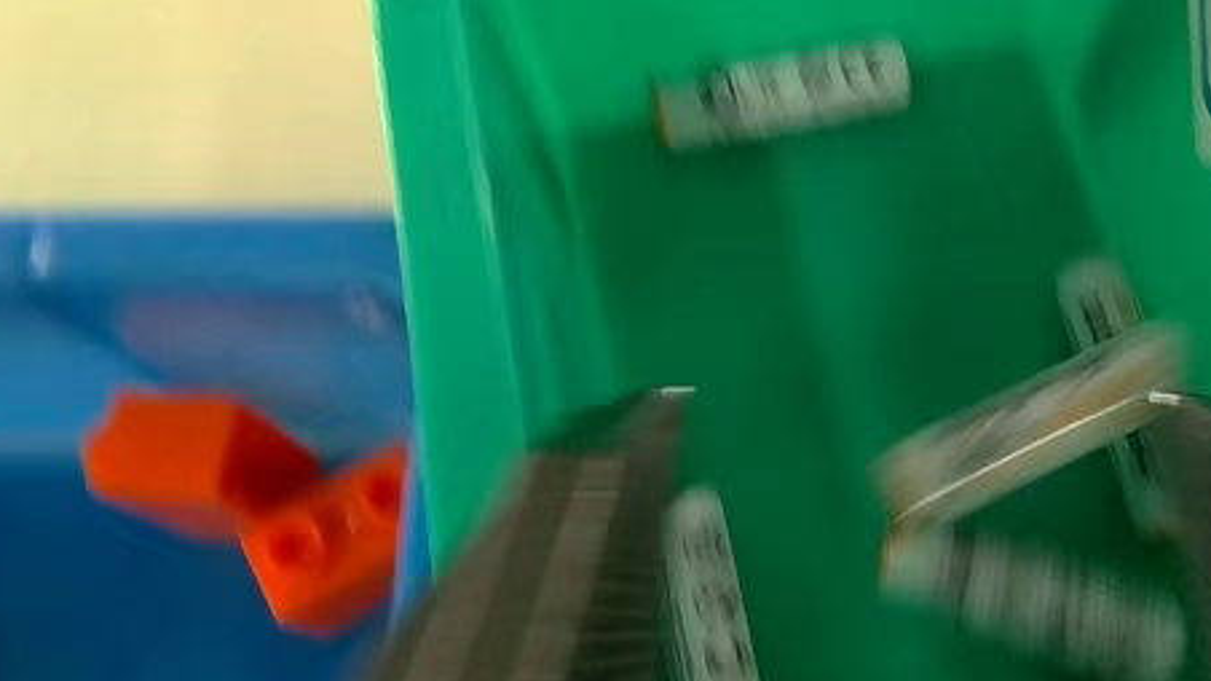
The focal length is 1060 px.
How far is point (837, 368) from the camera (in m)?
0.188
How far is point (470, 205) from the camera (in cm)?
11.3
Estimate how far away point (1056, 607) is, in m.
0.169
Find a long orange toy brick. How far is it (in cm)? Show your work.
Location: (325, 548)
Endpoints: (317, 487), (376, 607)
Span in the image = sqrt((376 - 317)^2 + (607 - 487)^2) = 134 px
Actual span ≈ 2.1 cm
Distance from the camera = focal length * actual span / span in the image = 1060 * 2.1 / 134 = 16.6 cm
